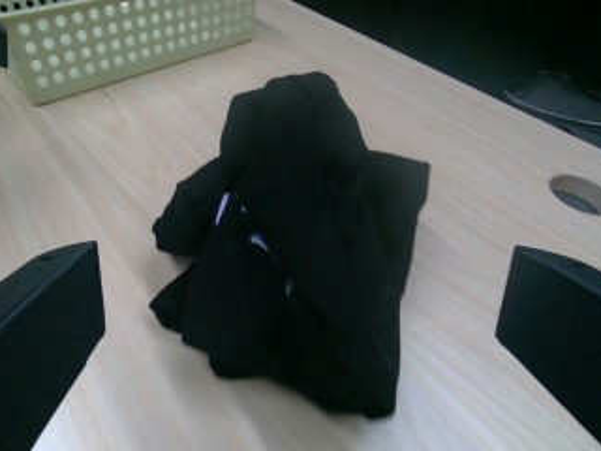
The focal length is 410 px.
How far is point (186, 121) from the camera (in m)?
0.38
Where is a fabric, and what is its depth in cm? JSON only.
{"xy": [303, 233], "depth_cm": 18.5}
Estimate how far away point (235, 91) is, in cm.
42.2
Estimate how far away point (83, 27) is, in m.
0.37
